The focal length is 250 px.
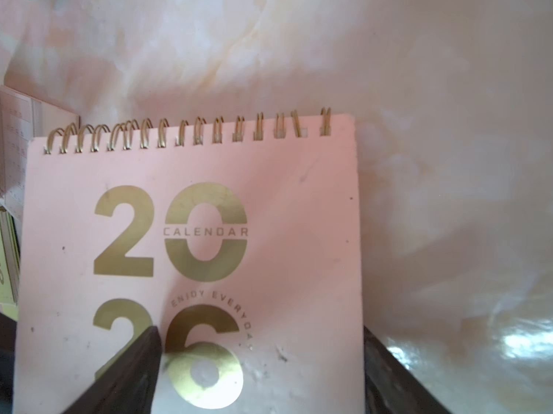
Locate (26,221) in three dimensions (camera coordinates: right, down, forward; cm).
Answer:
(-10.5, 0.6, 9.3)

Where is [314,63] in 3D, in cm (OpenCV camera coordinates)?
(1.6, -5.8, 10.8)

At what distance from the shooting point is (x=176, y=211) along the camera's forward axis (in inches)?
3.43

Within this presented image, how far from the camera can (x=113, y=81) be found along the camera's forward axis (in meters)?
0.17

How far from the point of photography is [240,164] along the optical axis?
0.09 meters

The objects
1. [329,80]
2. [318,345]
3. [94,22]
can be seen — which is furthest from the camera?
[94,22]

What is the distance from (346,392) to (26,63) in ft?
1.32

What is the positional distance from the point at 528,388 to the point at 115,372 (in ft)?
0.43

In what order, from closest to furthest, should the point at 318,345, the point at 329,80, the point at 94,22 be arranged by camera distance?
the point at 318,345 < the point at 329,80 < the point at 94,22

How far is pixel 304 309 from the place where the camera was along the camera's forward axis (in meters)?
0.08

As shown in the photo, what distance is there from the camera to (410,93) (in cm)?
9.5

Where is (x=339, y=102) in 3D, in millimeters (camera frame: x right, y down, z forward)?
(25, -41, 106)

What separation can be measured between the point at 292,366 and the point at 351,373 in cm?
1.8

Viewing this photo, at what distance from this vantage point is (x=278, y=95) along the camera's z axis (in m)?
0.12

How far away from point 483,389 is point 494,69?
0.10m

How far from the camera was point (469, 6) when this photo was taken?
0.09 m

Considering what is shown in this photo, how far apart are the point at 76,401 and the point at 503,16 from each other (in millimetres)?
160

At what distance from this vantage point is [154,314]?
8.7 centimetres

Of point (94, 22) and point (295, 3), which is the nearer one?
point (295, 3)

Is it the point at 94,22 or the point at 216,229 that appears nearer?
the point at 216,229

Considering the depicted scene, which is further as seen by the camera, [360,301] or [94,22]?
[94,22]

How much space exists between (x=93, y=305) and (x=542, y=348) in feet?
0.51

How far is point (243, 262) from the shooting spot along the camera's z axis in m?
0.08
